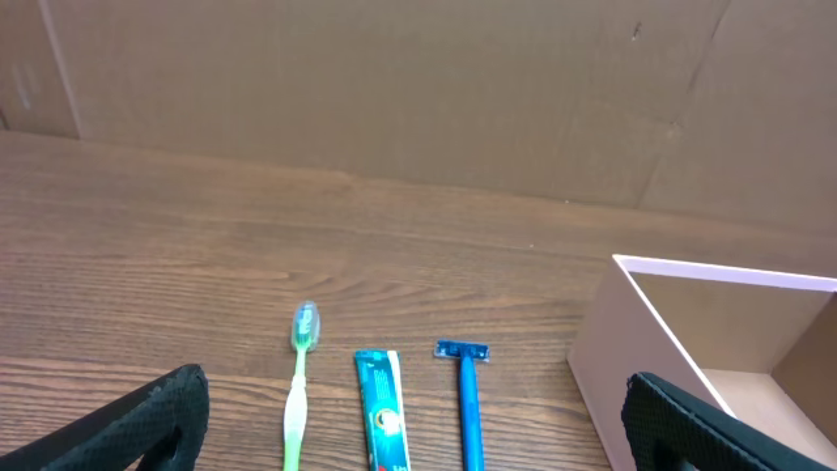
(1) How much farther forward along the tool axis is the toothpaste tube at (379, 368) than the fingertips? Tell me briefly.
Solution: 0.157 meters along the approach axis.
(2) From the jaws, how far left or right is the toothpaste tube? Tell me briefly.
Solution: Best guess: 0.028 meters left.
